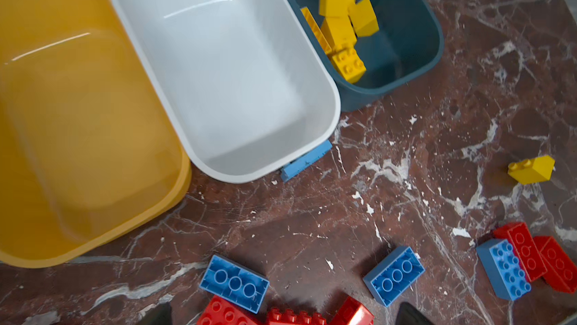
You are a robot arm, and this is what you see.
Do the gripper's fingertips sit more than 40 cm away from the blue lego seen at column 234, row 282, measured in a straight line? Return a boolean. false
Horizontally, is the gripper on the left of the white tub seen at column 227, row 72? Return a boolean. false
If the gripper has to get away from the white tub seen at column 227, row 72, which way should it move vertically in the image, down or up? down
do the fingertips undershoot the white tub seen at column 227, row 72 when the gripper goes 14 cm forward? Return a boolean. true
